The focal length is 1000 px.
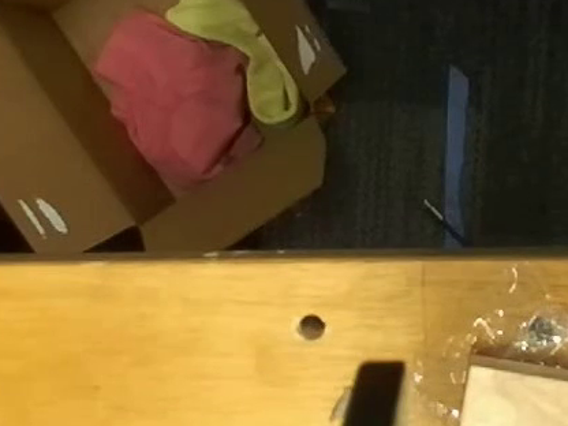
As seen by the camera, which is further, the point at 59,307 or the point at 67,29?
the point at 67,29

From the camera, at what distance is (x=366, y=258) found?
348mm

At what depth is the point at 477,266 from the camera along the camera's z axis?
1.112 ft

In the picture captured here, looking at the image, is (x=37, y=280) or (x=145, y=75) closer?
(x=37, y=280)

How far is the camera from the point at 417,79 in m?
1.22

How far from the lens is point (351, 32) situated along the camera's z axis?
1.23m

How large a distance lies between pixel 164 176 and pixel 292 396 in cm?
90.3

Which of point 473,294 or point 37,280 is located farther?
point 37,280

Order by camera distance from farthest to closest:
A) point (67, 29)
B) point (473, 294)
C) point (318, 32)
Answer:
point (67, 29)
point (318, 32)
point (473, 294)

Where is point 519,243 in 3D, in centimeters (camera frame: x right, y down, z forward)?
(29.3, 3.8, 122.5)

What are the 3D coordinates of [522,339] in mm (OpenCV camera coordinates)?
(81, 44, 336)

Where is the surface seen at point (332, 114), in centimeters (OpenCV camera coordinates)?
(6.2, -12.1, 124.8)

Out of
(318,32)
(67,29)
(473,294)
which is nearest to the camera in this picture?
(473,294)

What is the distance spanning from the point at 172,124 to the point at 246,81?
10.6 cm

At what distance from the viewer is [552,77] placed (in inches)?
46.93

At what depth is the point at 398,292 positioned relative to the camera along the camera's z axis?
0.34 meters

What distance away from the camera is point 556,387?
323 mm

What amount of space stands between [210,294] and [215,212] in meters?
0.73

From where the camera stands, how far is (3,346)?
0.38 m

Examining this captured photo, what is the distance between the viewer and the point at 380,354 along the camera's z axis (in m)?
0.35

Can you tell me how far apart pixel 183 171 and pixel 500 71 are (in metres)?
0.40

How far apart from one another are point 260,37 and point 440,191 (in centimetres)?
28.8
